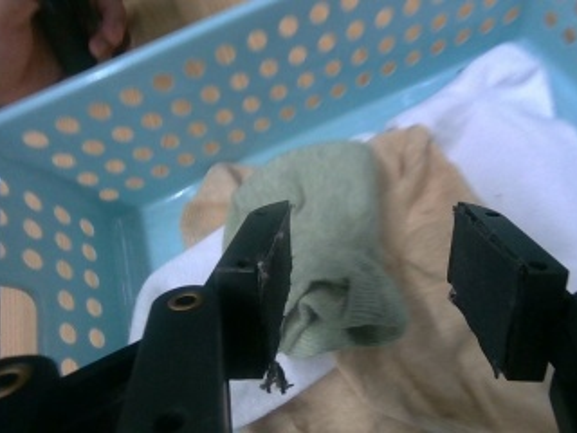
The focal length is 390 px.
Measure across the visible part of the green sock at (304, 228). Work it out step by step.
Real span ≈ 8.1 cm
Edge pixels: (289, 151), (328, 351)
Span in pixels = √((328 - 289)² + (351 - 151)²) = 204 px
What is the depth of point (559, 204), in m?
0.172
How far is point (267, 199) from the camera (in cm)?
15.9
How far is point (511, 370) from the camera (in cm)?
7.5
